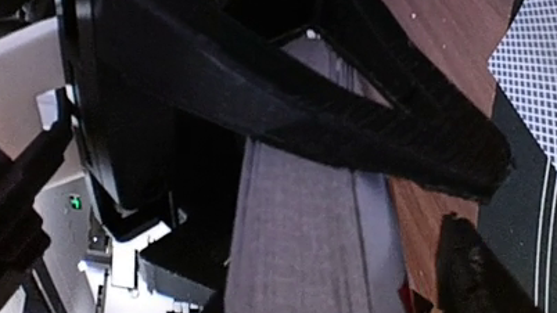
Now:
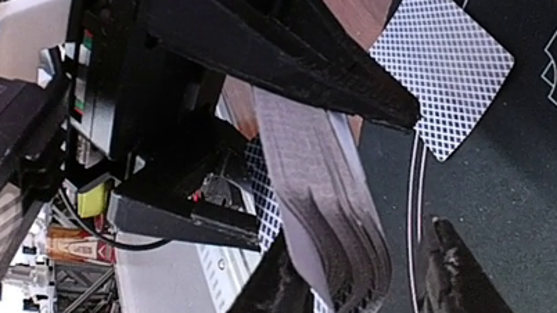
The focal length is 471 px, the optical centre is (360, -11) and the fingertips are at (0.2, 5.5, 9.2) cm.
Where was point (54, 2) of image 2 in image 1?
[37, 40]
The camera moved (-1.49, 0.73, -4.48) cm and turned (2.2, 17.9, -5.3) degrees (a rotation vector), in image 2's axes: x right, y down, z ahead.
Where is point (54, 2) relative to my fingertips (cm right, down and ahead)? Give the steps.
Same point in image 1: (37, 40)
Lens distortion: significant, but it mostly cancels in the depth
Corrected for the turn = (37, 40) rotated by (-2.2, -17.9, 5.3) degrees = (-259, 30)
Parallax in x = -259 - 54 = -313 px
Pixels from centre = -259 - 360 = -619 px
Depth = (focal length * move right - pixels from centre * move ahead) / parallax = (471 * (-1.49) - (-619) * (-4.48)) / (-313) = (-701.79 - 2773.12) / (-313) = -3474.91 / (-313) = 11.1 cm
Right of the camera ≈ -8.4 cm
Down from the camera ≈ 0.4 cm
From the fingertips = (right, down, depth) - fingertips = (-8.4, 0.4, 11.1) - (0.2, 5.5, 9.2) = (-8.6, -5.1, 1.9) cm
Between the fingers? no
